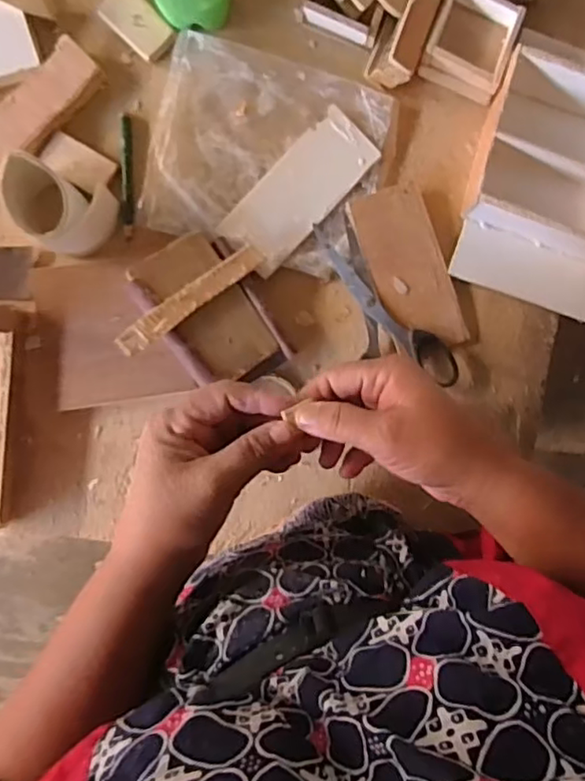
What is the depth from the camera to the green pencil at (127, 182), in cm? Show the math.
Edges: (126, 113), (128, 237)
True size parallel to the image plane ≈ 9.2 cm
Apparent size = √((128 − 126)² + (237 − 113)²) = 124 px
Focal length ≈ 630 px
Depth = focal length × true size / apparent size = 630 × 9.2 / 124 = 46.7 cm
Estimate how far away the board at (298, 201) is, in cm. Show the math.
Edges: (356, 125), (238, 250)
True size parallel to the image plane ≈ 12.9 cm
Apparent size = √((356 − 238)² + (250 − 125)²) = 172 px
Depth = focal length × true size / apparent size = 630 × 12.9 / 172 = 47.2 cm
